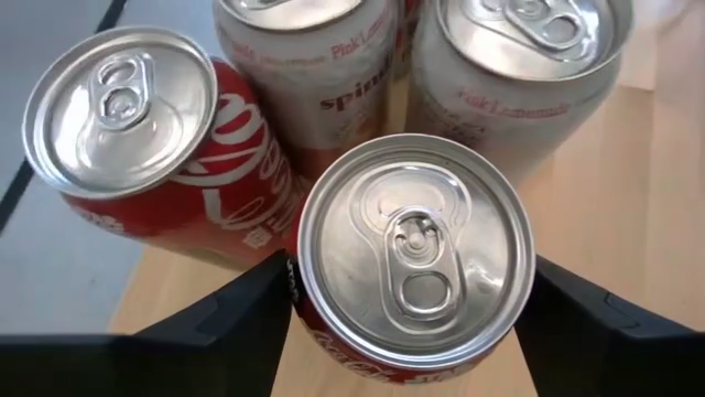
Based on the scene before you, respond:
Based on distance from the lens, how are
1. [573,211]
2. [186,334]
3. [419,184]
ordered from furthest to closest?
[573,211] → [419,184] → [186,334]

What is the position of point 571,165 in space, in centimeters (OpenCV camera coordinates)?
(22.1, -3.7, 36.3)

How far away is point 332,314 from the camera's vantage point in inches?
3.13

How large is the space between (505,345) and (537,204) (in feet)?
0.456

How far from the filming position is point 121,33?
10.2cm

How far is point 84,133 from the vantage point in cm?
9.4

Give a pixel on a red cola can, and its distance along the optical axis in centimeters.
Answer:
[410, 256], 8.0 centimeters

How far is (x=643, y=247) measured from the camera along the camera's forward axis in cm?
33.5

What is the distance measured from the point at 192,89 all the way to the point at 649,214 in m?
0.415

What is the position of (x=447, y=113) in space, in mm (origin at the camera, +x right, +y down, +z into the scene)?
(30, -29, 116)

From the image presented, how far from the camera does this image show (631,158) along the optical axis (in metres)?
0.361

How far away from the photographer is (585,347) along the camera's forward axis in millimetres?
63

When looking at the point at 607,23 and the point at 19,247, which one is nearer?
the point at 607,23

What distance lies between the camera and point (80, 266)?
3.602ft

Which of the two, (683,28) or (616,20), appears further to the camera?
(683,28)

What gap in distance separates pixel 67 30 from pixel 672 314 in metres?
2.085

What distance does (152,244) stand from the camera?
0.113 metres

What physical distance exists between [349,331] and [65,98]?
3.88 inches
